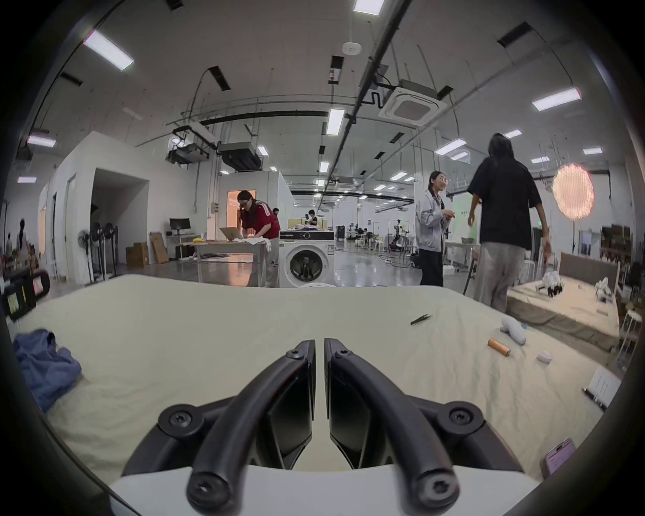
The camera is separated from the point at (326, 335) by forty-seven centimetres.
The point at (364, 323) lies at roughly fifty-four centimetres from the camera.
Measured from the camera, the point at (291, 153) is seven hundred eighty-nine centimetres away.
